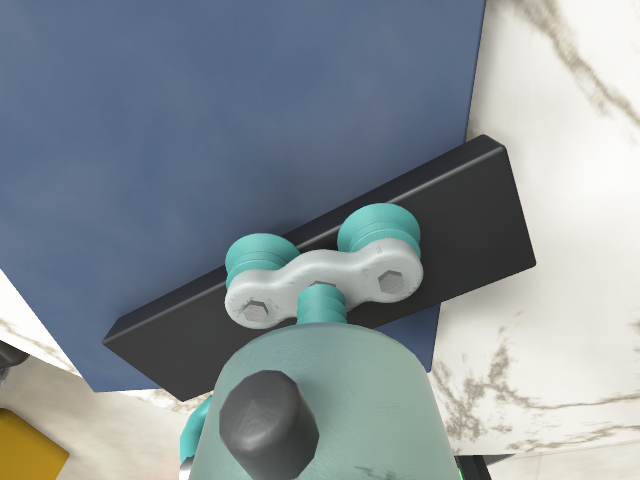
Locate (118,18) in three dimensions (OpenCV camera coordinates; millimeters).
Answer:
(-66, -72, 106)

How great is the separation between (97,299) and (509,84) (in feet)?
0.749

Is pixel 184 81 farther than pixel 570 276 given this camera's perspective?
No

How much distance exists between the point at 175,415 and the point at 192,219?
1.257 m

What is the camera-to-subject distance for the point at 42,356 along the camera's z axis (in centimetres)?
24.7

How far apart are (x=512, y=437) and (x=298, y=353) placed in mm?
359

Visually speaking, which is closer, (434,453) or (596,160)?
(434,453)

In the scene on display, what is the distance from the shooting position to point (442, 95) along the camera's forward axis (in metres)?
0.119

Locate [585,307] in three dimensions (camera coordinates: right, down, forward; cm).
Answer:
(18.2, 4.6, 22.4)

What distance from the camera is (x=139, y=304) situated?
17.3 cm

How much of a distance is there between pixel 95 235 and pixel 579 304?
0.961 feet

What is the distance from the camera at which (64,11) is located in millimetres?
105

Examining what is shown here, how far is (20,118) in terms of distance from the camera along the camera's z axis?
123 mm

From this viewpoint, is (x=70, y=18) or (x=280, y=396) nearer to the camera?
(x=280, y=396)

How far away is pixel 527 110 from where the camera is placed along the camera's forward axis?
0.511 ft

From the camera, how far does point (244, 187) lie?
0.138m

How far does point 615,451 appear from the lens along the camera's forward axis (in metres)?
1.298

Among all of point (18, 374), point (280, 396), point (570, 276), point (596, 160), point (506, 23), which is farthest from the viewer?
point (18, 374)

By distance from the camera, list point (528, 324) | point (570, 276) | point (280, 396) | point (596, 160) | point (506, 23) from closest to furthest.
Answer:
point (280, 396) < point (506, 23) < point (596, 160) < point (570, 276) < point (528, 324)

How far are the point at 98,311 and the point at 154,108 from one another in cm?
11.8

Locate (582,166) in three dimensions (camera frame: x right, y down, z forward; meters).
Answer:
(0.137, -0.038, 0.171)

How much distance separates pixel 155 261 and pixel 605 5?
22.5 cm

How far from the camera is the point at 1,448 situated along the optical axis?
1.065m
